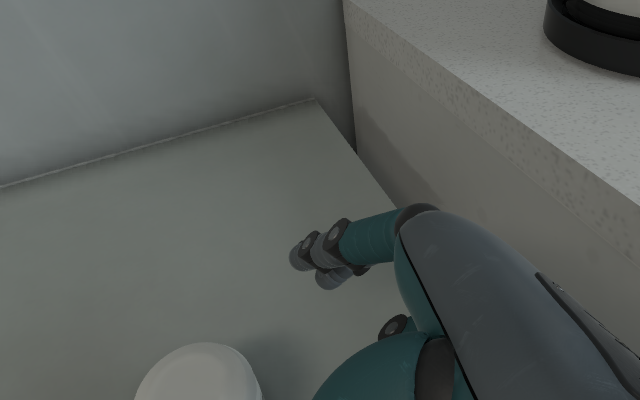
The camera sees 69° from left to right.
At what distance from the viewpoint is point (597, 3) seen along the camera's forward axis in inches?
11.90

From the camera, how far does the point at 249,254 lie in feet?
1.223

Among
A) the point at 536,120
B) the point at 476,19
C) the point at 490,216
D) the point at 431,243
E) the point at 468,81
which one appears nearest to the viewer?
the point at 431,243

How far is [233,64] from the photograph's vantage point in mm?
501

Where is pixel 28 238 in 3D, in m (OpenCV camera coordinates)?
(-0.267, 0.035, 0.425)

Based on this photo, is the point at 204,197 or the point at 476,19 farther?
the point at 204,197

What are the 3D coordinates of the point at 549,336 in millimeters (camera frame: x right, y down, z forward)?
(41, 25, 83)

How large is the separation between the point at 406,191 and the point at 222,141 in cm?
20.7

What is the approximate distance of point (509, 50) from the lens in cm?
34.3

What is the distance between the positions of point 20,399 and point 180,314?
11.0 cm

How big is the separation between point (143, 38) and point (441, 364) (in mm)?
457

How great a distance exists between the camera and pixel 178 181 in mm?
463

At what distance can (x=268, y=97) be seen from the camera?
53.7 centimetres

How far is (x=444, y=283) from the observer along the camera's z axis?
0.105 meters

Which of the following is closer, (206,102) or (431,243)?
(431,243)

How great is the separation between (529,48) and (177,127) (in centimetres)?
36.4

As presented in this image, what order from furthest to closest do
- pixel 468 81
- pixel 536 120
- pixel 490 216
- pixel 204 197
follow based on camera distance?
1. pixel 204 197
2. pixel 490 216
3. pixel 468 81
4. pixel 536 120

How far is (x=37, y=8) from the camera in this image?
41.3 centimetres

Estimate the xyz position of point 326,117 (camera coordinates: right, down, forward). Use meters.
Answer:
(0.007, -0.092, 0.519)

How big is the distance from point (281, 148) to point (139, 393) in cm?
30.0

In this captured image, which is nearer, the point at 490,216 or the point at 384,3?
the point at 490,216

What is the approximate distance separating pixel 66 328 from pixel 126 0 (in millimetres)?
295

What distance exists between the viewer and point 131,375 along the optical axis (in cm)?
30.3
